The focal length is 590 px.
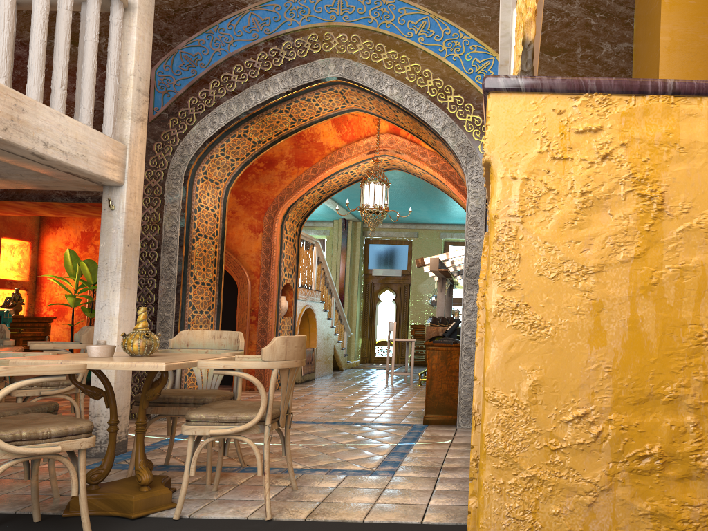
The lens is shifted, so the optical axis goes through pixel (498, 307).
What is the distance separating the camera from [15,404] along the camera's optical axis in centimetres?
398

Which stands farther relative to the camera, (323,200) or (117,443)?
(323,200)

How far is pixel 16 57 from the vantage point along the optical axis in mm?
7579

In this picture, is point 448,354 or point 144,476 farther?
point 448,354

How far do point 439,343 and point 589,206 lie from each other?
19.5 ft

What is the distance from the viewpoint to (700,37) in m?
6.23

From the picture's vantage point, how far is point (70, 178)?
5.12m

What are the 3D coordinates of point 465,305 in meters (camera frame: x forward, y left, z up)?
(7.35, 0.38, 0.03)

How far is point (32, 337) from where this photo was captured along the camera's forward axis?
9.93 m

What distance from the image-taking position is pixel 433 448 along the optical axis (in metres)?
6.06

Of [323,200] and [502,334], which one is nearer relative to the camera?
[502,334]

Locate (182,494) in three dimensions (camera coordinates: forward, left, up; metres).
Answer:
(3.75, 1.98, -1.19)

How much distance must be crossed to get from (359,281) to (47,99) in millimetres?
11101

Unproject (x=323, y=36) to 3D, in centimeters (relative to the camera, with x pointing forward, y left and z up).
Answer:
(757, 228, 349)

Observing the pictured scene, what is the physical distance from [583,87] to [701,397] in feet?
3.06

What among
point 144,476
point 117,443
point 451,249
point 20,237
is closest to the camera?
point 144,476

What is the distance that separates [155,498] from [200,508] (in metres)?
0.29

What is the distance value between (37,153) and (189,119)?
3.45 meters

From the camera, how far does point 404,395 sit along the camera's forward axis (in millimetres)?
10559

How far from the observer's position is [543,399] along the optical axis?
1.64m

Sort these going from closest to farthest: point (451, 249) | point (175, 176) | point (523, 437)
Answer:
point (523, 437) → point (175, 176) → point (451, 249)

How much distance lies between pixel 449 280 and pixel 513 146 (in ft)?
38.1

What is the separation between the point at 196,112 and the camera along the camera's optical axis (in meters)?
7.53
